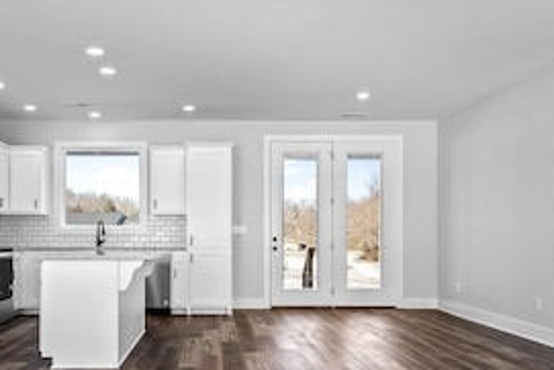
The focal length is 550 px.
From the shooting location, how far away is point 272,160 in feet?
26.5

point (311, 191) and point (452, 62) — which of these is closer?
point (452, 62)

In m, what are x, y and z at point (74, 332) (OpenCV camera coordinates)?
(-1.59, 1.16, 4.09)

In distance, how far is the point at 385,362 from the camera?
4460mm

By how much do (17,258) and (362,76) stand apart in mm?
4808

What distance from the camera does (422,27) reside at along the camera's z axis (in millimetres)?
4647

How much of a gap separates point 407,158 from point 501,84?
2.00m

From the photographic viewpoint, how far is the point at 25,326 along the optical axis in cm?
603

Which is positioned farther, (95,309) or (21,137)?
(21,137)

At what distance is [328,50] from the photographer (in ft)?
16.8

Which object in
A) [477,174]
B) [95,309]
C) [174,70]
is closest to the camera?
[95,309]

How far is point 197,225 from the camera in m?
7.42

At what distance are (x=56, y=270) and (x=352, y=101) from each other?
423cm

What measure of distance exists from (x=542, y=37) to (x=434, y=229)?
3.75m

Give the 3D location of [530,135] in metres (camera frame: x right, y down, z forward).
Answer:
(2.55, -0.46, 6.02)

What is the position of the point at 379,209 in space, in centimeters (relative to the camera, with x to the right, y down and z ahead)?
(145, 40, 827)

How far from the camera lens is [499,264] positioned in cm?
649

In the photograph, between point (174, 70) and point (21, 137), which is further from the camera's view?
point (21, 137)

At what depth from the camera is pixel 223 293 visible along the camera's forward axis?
7.30 meters

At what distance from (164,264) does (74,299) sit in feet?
10.6

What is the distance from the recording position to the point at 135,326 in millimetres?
5044

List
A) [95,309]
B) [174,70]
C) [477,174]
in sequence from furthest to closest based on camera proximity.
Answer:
[477,174]
[174,70]
[95,309]

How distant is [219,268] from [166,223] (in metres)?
1.02
